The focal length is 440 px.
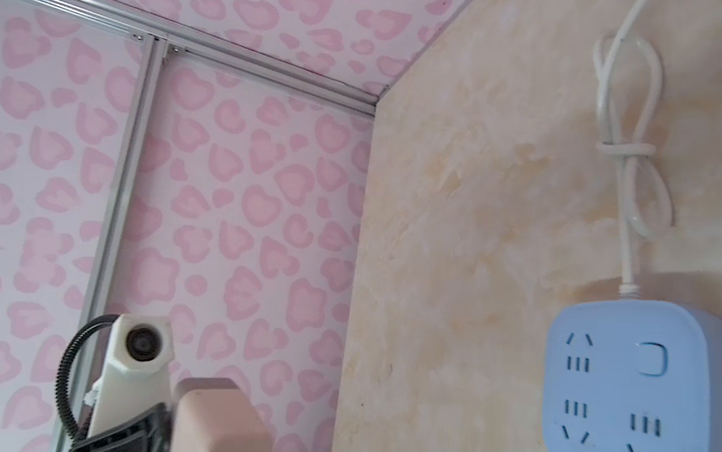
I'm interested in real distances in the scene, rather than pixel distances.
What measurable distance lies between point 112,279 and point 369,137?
0.529 m

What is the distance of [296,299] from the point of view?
77.3cm

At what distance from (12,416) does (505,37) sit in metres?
0.792

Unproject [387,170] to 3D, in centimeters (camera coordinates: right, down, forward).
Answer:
(3.8, -8.0, 70.6)

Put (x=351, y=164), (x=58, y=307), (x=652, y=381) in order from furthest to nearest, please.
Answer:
(x=351, y=164)
(x=58, y=307)
(x=652, y=381)

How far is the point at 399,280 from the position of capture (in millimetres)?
582

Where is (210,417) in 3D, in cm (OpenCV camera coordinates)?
(-5.2, 6.1, 14.1)

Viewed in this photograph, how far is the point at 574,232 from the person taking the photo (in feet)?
1.126

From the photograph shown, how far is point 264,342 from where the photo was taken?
738 millimetres

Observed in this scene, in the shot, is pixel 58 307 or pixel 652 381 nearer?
pixel 652 381

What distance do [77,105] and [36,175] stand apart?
0.124m

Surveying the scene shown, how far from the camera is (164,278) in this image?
2.269ft

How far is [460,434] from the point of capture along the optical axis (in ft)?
1.325

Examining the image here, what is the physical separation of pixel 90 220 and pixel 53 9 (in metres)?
0.328

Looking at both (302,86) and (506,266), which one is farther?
(302,86)

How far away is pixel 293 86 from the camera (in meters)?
0.815

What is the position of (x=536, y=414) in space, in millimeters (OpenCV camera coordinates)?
(131, 134, 333)

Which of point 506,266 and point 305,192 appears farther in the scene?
point 305,192

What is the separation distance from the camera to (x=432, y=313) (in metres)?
0.496

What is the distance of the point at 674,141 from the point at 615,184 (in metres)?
0.042

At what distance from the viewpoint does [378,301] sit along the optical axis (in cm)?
63.2

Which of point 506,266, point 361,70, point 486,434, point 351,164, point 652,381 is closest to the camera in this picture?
point 652,381

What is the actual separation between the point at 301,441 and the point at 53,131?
24.74 inches
